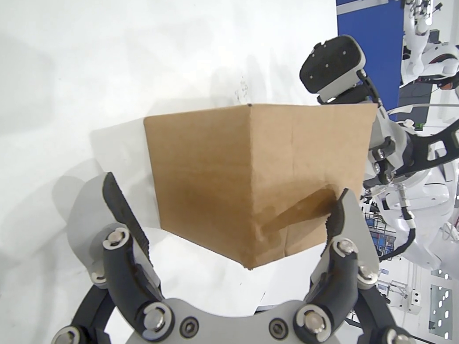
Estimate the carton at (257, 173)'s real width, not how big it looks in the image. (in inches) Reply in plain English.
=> To fit around the carton at (257, 173), the fingers should spread 3.0 inches.
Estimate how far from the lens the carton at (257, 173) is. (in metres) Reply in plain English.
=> The depth of the carton at (257, 173) is 0.092 metres.
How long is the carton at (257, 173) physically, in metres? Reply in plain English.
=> Based on the photo, the length of the carton at (257, 173) is estimated at 0.137 metres.
